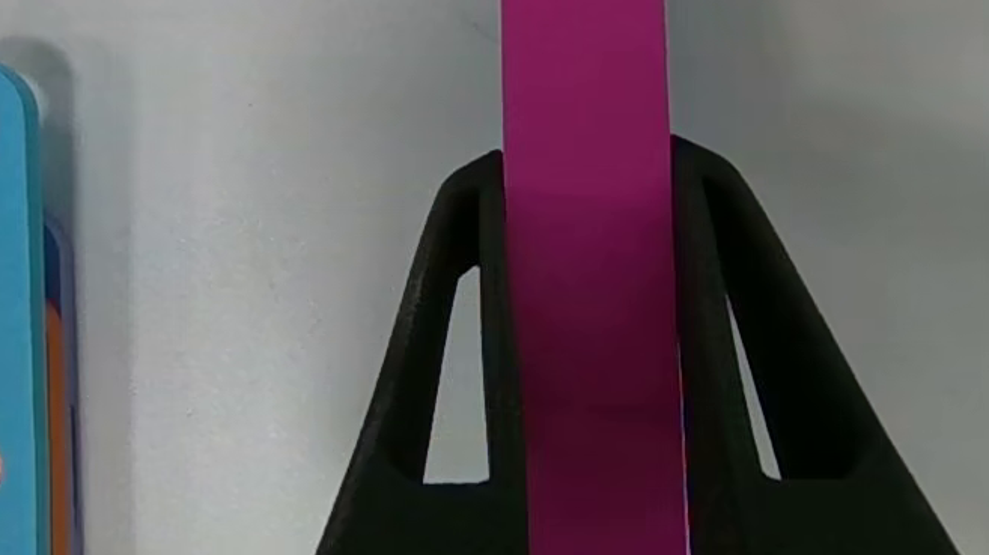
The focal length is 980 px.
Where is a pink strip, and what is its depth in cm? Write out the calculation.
Pixel: (580, 45)
Opposite edges: (504, 196), (671, 187)
Size in pixels = √((671 - 504)² + (196 - 187)²) = 167 px
Physical size ≈ 2.0 cm
Distance from the camera = focal length · physical size / size in pixels = 980 · 2.0 / 167 = 11.7 cm
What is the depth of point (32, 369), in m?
0.141
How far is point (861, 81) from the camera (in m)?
0.132
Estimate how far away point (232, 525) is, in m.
0.150
